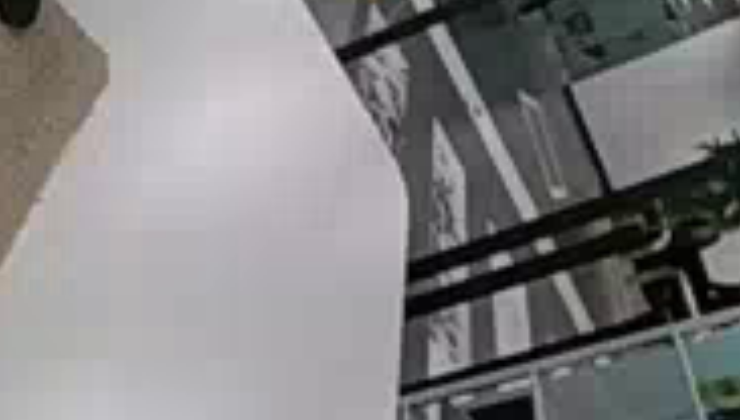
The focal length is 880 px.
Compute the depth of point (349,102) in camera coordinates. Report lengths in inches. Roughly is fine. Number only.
27

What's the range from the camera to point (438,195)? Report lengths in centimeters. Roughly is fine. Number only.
433

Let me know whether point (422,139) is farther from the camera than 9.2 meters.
No.

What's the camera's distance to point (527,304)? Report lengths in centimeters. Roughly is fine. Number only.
534

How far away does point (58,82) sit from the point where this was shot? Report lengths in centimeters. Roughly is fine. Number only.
33

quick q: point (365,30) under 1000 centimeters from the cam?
Yes.

